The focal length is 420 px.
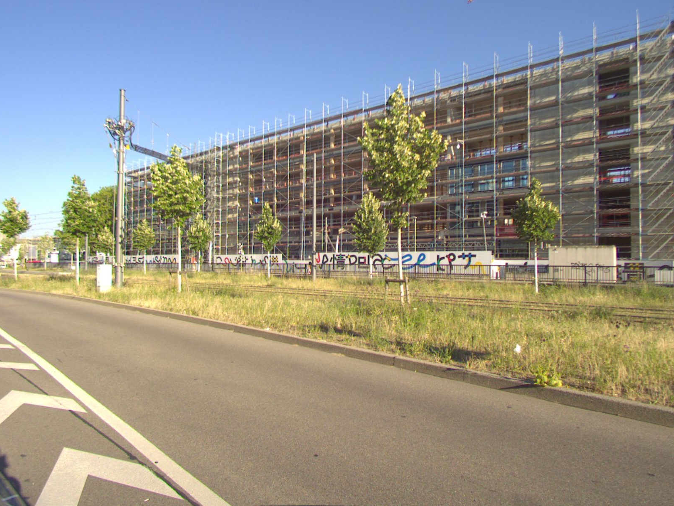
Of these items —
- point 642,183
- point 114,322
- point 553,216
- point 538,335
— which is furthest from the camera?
point 642,183

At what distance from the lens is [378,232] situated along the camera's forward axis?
28.3m

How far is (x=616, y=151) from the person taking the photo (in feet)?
133

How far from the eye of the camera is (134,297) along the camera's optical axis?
1522cm

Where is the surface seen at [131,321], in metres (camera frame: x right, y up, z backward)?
(-5.11, -1.66, -10.13)

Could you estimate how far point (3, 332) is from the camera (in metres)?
8.61

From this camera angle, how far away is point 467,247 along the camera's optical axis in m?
45.4

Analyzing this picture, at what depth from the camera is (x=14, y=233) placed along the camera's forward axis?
2814 cm

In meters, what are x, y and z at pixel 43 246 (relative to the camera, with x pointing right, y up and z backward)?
(-46.87, 0.96, -64.14)

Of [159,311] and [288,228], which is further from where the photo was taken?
[288,228]

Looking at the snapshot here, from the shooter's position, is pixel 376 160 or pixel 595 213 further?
pixel 595 213

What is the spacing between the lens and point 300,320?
31.0 ft

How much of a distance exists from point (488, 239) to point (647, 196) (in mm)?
12947

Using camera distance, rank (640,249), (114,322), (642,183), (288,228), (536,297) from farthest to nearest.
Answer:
(288,228)
(640,249)
(642,183)
(536,297)
(114,322)

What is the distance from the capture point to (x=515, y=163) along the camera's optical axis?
4320 cm

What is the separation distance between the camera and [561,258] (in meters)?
35.3

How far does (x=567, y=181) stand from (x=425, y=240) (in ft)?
48.4

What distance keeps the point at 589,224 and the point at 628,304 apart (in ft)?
80.0

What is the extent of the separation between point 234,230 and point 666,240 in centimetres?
5407

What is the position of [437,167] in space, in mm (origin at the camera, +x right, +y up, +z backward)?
(2542, 2110, -10877)

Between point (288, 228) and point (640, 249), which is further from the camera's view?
point (288, 228)

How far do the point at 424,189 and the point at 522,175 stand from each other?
1366 inches

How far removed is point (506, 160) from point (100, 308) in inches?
1610
